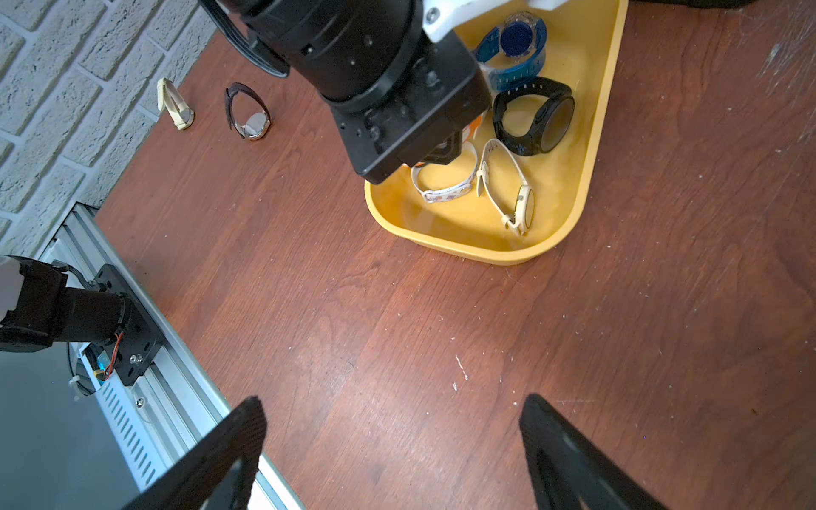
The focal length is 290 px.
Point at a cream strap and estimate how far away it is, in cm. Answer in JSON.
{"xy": [434, 195], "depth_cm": 27.6}
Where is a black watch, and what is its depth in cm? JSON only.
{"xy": [553, 115], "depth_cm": 23.0}
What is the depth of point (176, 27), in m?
0.555
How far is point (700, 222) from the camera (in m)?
0.211
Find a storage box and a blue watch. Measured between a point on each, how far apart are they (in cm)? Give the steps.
Storage box: at (460, 227), depth: about 27.1 cm
Blue watch: at (517, 38), depth: about 27.6 cm
Difference in the image plane: about 18.0 cm
Depth difference = 27.6 - 27.1 = 0.5 cm
Straight-line distance = sqrt(difference in the image plane^2 + depth difference^2) = sqrt(18.0^2 + 0.5^2) = 18.0 cm
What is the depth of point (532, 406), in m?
0.090
